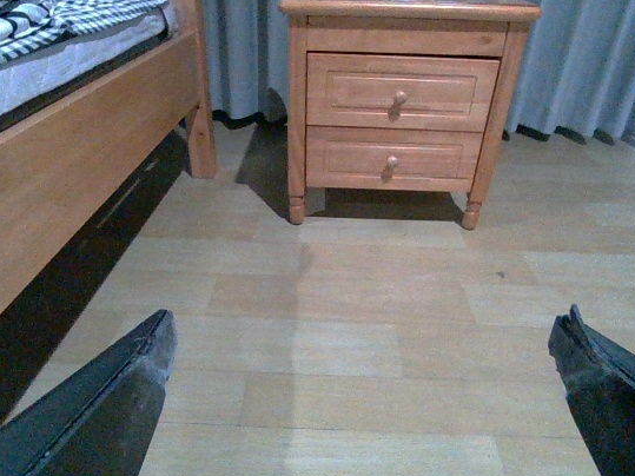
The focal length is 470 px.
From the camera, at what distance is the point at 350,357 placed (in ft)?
2.502

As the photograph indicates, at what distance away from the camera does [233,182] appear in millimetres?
1290

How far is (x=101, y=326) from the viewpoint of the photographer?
2.622ft

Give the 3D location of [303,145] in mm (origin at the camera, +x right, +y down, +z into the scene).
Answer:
(-30, -196, 997)

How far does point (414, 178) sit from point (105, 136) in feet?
2.047

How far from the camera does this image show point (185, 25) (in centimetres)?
102.9

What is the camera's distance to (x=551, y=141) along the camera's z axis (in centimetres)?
164.0

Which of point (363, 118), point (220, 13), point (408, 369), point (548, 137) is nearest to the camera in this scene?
point (408, 369)

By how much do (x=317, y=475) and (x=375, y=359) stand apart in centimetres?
21.6

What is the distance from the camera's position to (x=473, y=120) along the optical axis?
3.115ft

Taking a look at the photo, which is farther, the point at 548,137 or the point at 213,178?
the point at 548,137

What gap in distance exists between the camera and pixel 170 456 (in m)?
0.601

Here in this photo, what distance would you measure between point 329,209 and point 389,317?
40.3cm

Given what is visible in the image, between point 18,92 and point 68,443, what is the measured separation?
565 mm

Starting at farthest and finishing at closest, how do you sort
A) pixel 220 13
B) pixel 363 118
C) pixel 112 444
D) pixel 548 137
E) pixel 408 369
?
1. pixel 548 137
2. pixel 220 13
3. pixel 363 118
4. pixel 408 369
5. pixel 112 444

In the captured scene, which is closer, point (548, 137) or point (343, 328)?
point (343, 328)

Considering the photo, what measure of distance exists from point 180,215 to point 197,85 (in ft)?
1.003

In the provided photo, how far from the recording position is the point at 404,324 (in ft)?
2.741

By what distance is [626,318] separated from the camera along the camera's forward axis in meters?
0.855

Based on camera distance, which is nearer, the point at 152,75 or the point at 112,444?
the point at 112,444

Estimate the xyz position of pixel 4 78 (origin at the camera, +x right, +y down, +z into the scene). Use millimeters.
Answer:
(-331, -169, 492)

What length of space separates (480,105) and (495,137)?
78mm

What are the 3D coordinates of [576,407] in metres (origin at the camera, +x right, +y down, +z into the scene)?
(0.051, 0.033, 0.092)
